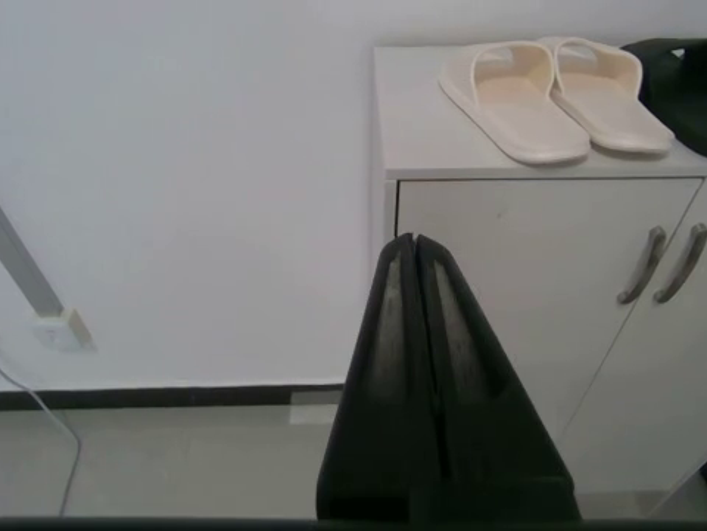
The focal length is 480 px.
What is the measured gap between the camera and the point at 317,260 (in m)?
0.709

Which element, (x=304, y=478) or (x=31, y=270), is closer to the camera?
(x=31, y=270)

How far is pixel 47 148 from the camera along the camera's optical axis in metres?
0.588

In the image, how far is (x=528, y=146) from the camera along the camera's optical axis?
32.0 centimetres

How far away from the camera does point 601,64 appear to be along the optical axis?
0.385 metres

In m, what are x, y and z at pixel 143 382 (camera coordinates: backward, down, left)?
(-0.901, 0.217, 0.387)

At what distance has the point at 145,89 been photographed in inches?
21.38

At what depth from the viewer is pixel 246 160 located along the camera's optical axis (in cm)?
60.1

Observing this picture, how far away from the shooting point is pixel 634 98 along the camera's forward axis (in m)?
0.373

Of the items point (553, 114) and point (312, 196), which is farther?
point (312, 196)

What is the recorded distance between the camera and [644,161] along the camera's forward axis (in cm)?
32.9

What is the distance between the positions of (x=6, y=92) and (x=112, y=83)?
117 millimetres

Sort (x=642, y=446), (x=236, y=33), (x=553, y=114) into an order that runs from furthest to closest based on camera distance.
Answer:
1. (x=642, y=446)
2. (x=236, y=33)
3. (x=553, y=114)

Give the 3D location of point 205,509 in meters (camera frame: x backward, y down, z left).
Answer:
(-0.798, 0.403, 0.244)

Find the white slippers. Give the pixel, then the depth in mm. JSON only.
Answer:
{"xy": [553, 96], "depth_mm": 382}

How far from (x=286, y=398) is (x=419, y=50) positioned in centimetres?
68.3

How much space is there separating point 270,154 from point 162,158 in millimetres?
130

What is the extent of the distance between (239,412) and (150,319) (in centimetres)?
26.8
